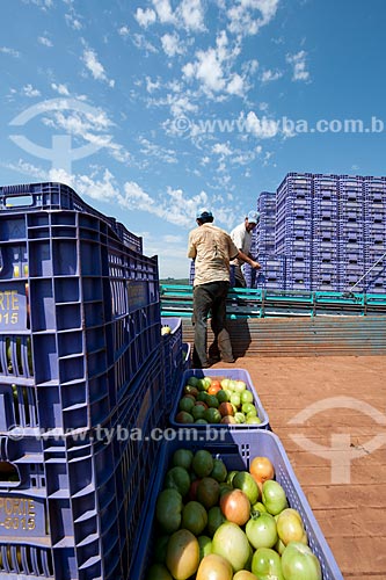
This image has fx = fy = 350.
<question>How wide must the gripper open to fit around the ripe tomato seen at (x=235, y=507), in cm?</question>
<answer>6.8 cm</answer>
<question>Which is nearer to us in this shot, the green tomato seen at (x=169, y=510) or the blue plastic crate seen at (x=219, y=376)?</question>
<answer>The green tomato</answer>
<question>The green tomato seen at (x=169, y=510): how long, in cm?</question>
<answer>8.0 cm</answer>
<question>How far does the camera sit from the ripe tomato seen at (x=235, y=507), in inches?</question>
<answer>26.1 in</answer>
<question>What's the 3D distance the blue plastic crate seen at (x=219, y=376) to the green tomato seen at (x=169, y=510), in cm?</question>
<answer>66.2 cm</answer>
